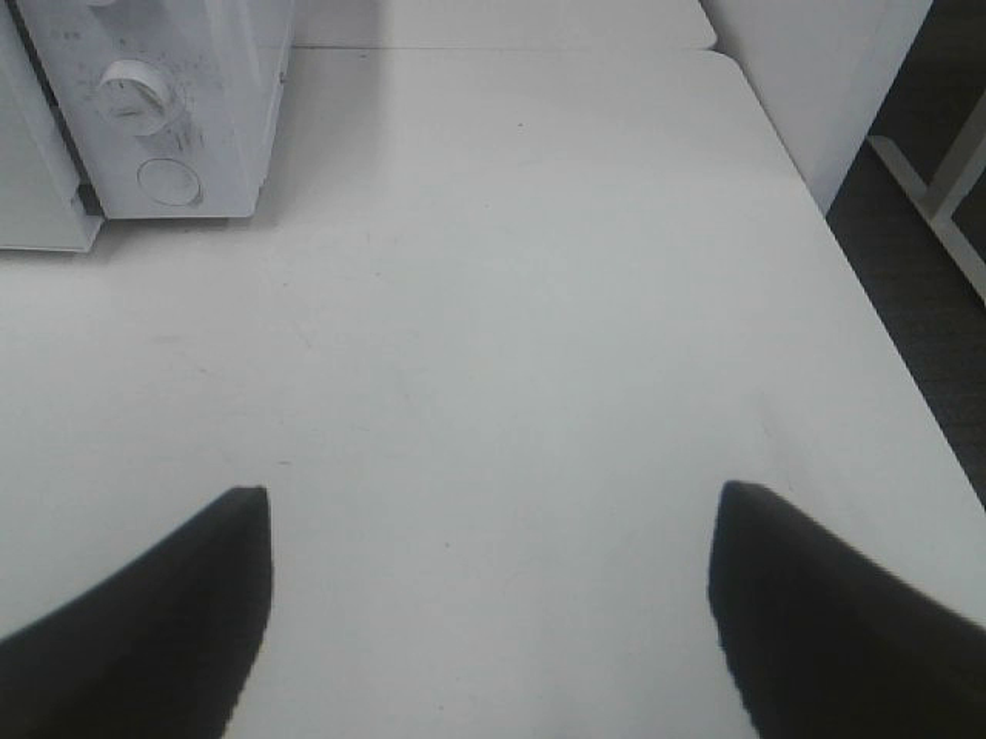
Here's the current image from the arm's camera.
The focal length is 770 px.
- Quick check: width of the round button at [170, 180]? In cm, please. Answer in a sentence.
- I'd say 3.6 centimeters.
- What's the depth of the round button at [170, 180] in this frame? In cm, please. Tell me briefly.
- Depth: 47.5 centimeters.
